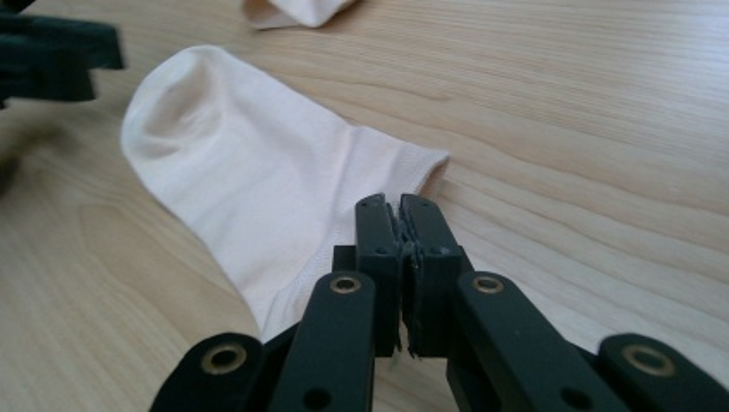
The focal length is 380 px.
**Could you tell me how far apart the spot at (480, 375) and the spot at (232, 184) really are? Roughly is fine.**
approximately 14 centimeters

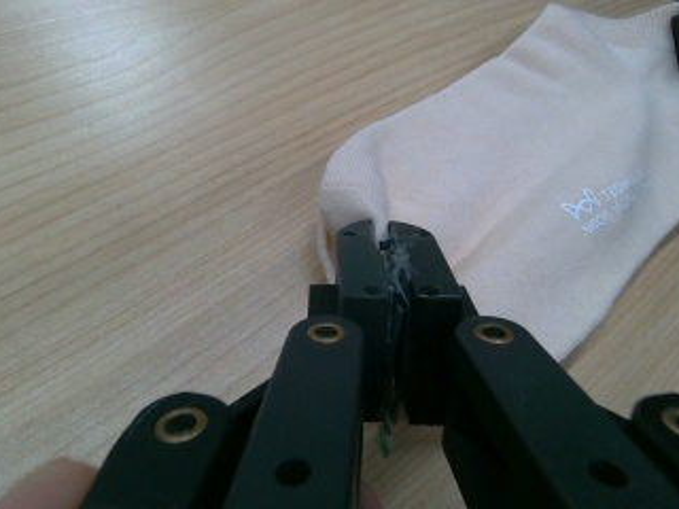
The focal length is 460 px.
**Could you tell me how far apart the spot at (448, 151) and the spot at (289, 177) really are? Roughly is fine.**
approximately 5 centimeters

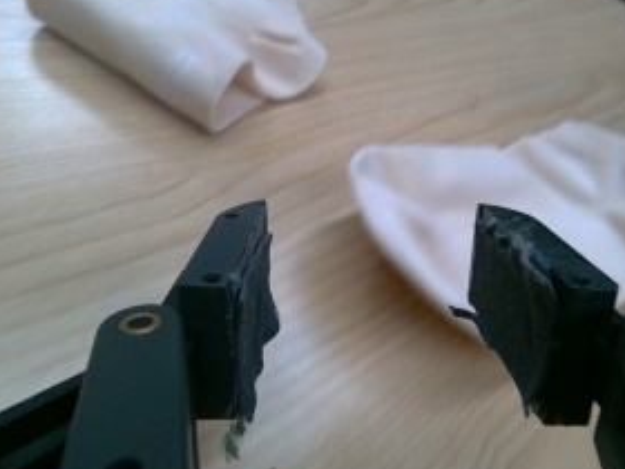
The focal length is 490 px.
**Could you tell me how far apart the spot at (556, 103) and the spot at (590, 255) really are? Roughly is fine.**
approximately 12 centimeters

